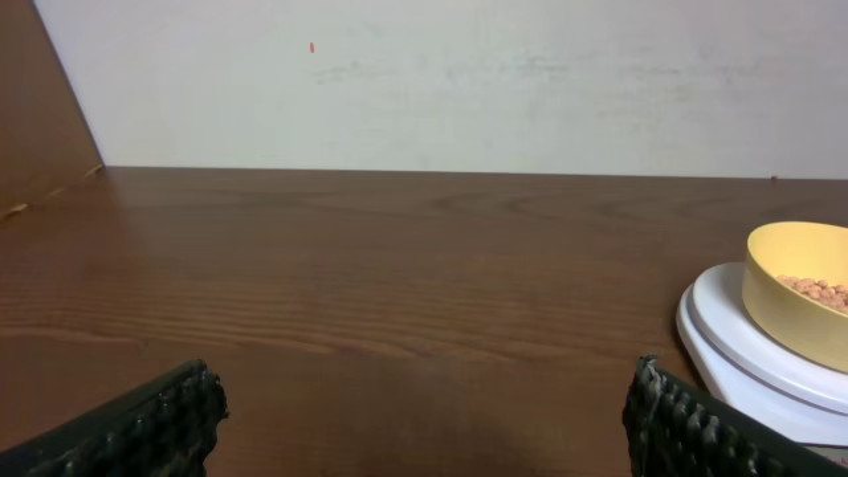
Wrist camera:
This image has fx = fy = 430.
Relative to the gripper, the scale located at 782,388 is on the right.
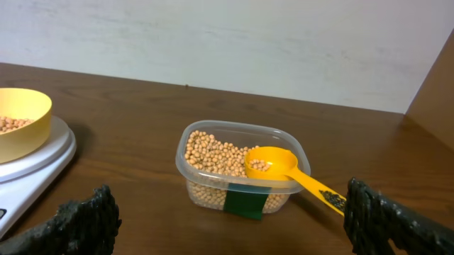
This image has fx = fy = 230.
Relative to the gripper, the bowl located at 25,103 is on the left.
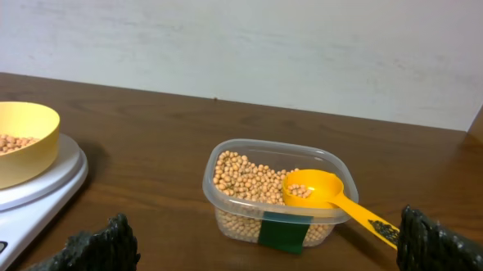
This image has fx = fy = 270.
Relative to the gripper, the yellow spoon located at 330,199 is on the right.
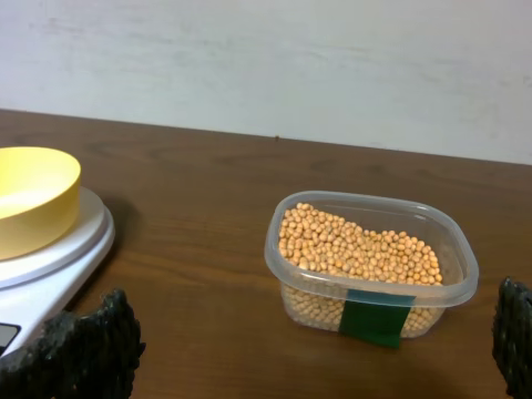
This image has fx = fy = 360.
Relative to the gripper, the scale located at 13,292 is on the left.
